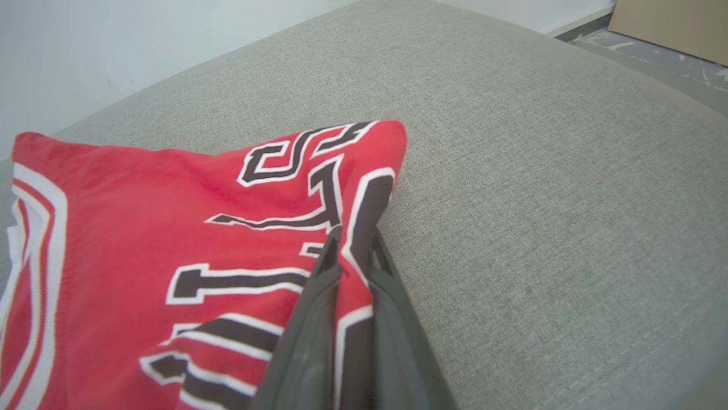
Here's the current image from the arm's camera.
camera depth of the surface at (391,109) = 7.4 in.
the surface at (666,383) distance from viewpoint = 3.5 in.
distance camera to the surface at (447,250) = 5.1 in.
3D dist the surface at (421,32) to the surface at (666,383) = 11.6 in.
nearer of the surface at (90,36) and the surface at (123,135) = The surface at (123,135).
distance from camera to the surface at (533,325) = 4.2 in.
